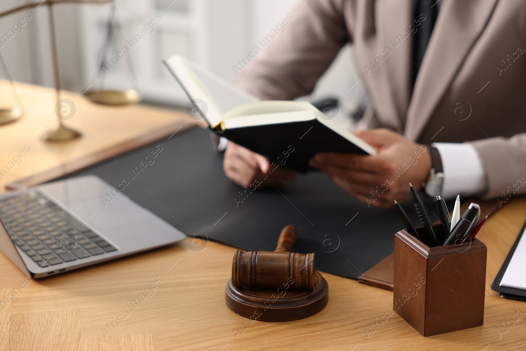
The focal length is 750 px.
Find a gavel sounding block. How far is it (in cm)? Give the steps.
Location: (277, 300)
Edge pixels: (227, 302), (328, 298)
Size in pixels = sqrt((328 - 227)^2 + (302 - 298)^2) = 101 px
Real size: about 10.6 cm
Depth = focal length * real size / size in pixels = 750 * 10.6 / 101 = 78.7 cm
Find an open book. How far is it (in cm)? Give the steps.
Location: (265, 120)
Edge pixels: (164, 61), (372, 155)
Size in pixels = sqrt((372 - 164)^2 + (155 - 61)^2) = 228 px
Real size: about 29.2 cm
Depth = focal length * real size / size in pixels = 750 * 29.2 / 228 = 96.1 cm
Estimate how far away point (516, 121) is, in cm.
124.7
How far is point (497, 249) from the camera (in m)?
0.92
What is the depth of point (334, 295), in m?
0.83
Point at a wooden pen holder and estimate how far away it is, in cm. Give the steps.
Location: (439, 284)
Edge pixels: (395, 235), (478, 326)
Size in pixels = sqrt((478 - 395)^2 + (326 - 235)^2) = 123 px
Real size: about 12.4 cm
Depth = focal length * real size / size in pixels = 750 * 12.4 / 123 = 75.6 cm
